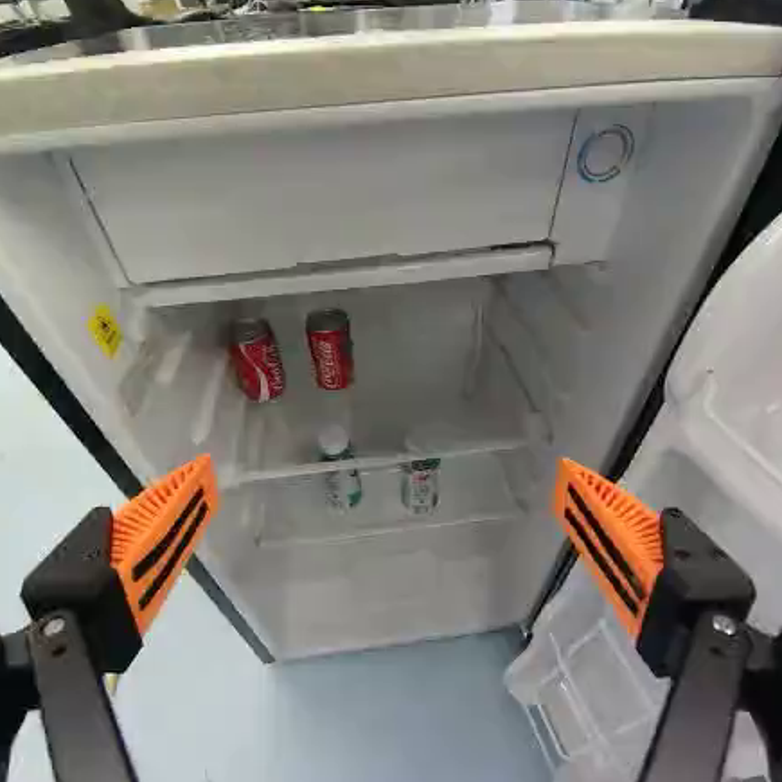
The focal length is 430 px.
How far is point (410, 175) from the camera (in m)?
0.30
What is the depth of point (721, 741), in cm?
8.0
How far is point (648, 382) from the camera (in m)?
0.34
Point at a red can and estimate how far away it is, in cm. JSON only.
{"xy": [254, 351], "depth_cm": 53.8}
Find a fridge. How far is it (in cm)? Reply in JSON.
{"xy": [522, 187], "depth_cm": 31.5}
